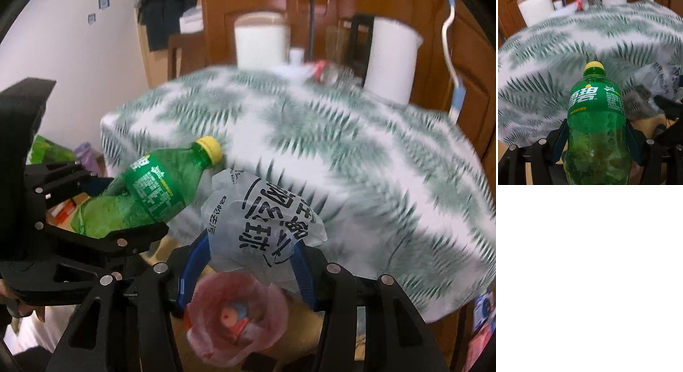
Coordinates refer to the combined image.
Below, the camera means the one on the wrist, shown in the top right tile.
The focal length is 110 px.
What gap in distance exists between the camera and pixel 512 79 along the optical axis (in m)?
0.153

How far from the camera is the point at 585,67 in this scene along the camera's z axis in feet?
0.459

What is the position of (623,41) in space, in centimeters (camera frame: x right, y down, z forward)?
(5.2, -8.4, 15.4)

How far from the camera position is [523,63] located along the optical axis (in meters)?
0.170

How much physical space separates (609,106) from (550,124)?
0.310 m

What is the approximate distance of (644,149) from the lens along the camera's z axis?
0.064 metres

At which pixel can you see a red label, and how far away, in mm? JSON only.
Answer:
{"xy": [582, 5], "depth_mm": 322}

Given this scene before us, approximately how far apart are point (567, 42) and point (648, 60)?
160 millimetres

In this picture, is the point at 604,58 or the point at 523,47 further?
the point at 523,47

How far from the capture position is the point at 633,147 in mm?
73

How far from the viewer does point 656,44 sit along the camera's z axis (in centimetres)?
15.5

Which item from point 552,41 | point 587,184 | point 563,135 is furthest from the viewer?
point 552,41

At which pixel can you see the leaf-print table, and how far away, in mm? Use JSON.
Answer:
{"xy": [561, 48], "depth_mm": 169}

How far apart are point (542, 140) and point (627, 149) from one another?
0.071 m

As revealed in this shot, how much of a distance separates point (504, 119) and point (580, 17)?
0.406 metres

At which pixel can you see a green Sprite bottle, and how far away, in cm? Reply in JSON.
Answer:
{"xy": [596, 118], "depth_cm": 8.1}

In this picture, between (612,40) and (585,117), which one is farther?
(612,40)

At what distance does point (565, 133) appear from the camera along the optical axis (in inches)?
3.67

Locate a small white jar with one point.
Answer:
(558, 5)

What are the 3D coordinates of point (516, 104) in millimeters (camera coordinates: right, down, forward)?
(-169, 26, 202)

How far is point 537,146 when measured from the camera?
0.220ft
